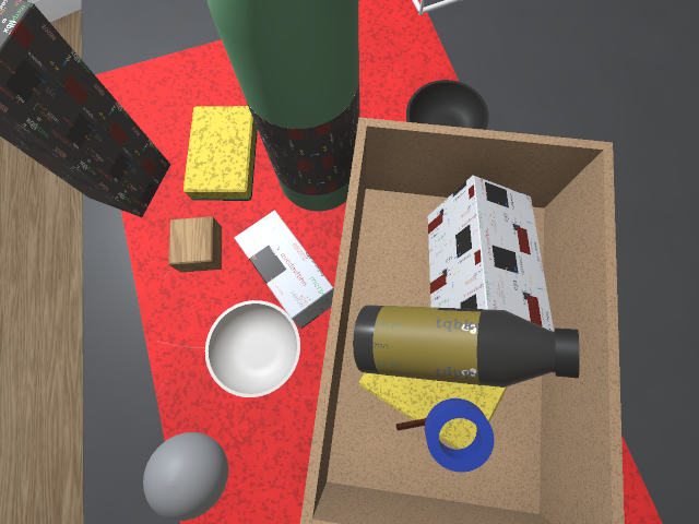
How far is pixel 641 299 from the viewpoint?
43.6 centimetres

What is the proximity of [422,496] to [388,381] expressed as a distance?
0.351 ft

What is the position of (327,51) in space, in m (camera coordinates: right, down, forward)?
(-0.013, -0.122, 0.258)

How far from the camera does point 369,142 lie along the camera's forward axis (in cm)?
38.2

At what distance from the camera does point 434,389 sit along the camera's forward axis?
0.378m

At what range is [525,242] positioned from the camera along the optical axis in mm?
366

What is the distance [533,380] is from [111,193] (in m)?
0.428

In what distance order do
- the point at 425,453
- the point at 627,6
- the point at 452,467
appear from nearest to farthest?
the point at 452,467
the point at 425,453
the point at 627,6

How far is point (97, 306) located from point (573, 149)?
18.19 inches

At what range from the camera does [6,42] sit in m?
0.276

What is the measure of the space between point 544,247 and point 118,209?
44.7 cm

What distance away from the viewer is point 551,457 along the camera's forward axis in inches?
14.72

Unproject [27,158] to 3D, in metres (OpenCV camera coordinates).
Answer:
(-0.928, -0.298, 1.284)

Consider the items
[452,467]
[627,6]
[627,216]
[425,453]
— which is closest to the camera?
[452,467]

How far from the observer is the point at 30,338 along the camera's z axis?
3.741ft

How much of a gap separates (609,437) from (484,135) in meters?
0.232

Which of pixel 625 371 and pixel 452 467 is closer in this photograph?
pixel 452 467

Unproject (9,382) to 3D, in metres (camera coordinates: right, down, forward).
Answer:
(-0.849, 0.301, 1.112)

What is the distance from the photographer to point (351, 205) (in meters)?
0.340

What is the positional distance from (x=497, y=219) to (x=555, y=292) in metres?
0.100

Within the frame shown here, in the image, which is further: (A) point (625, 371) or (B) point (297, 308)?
(A) point (625, 371)

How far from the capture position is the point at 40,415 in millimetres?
1088

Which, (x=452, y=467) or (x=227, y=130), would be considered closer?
(x=452, y=467)
